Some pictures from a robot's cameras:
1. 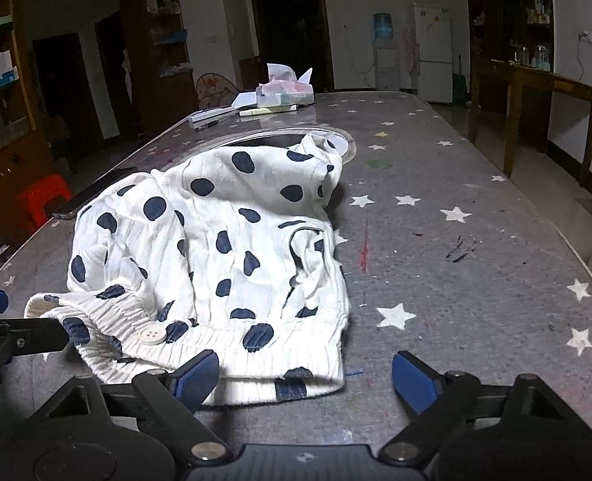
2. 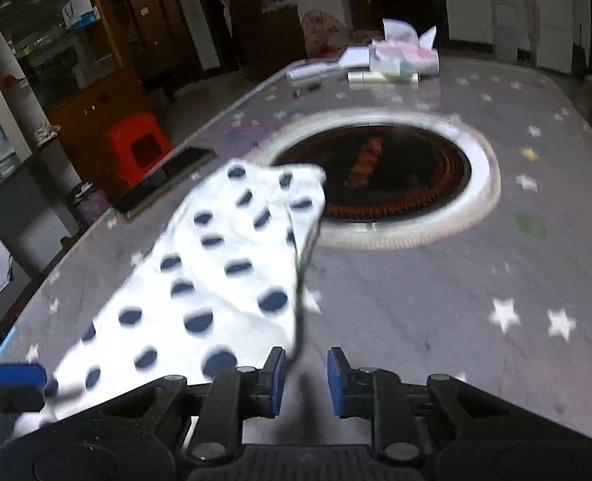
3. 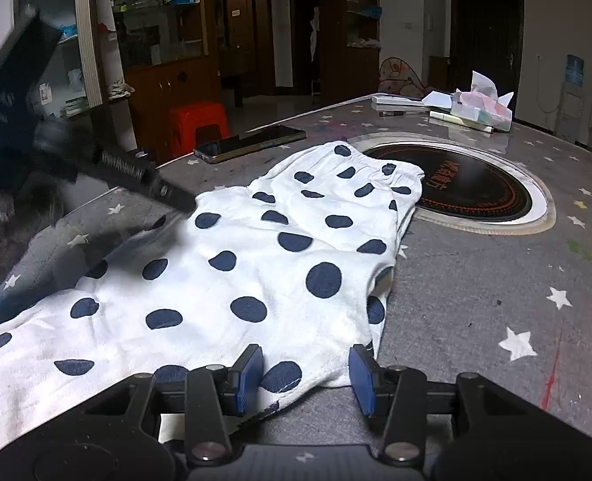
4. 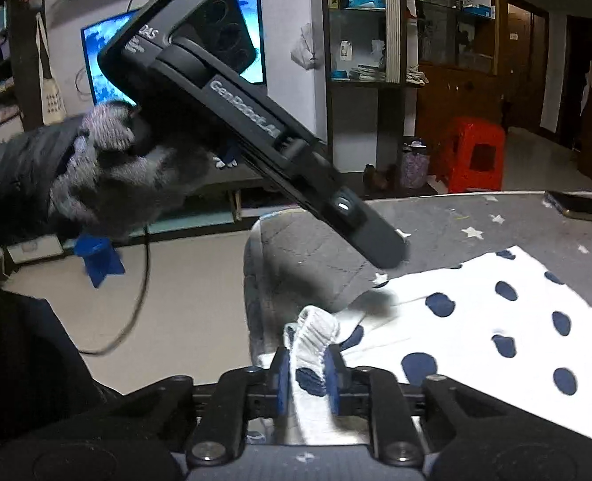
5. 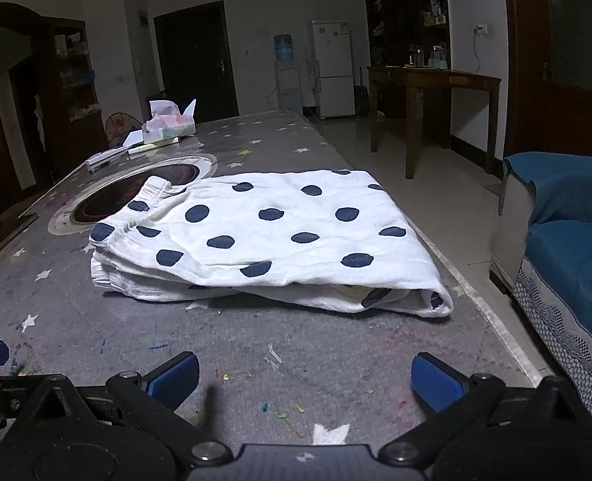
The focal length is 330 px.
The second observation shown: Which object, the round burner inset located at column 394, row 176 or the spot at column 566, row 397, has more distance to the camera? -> The round burner inset located at column 394, row 176
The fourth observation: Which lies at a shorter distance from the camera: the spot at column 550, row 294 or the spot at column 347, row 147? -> The spot at column 550, row 294
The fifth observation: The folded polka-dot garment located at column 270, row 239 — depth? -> 24.3 centimetres
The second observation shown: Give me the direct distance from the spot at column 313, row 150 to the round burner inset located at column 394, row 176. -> 12.4 centimetres
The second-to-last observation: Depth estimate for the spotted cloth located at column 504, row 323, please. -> 18.0 centimetres
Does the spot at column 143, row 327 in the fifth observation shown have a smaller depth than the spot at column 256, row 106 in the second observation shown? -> Yes
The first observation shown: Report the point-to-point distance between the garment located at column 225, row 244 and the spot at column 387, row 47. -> 477.2 centimetres
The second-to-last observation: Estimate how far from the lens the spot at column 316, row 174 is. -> 13.2 centimetres
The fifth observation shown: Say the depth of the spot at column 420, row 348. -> 17.0 centimetres
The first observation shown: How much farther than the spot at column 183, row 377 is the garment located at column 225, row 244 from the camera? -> 16.9 centimetres
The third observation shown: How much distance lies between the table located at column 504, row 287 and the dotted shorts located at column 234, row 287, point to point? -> 19.1 centimetres
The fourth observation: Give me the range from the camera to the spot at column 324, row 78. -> 147.6 centimetres
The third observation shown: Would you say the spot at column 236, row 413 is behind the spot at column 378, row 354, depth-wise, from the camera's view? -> No
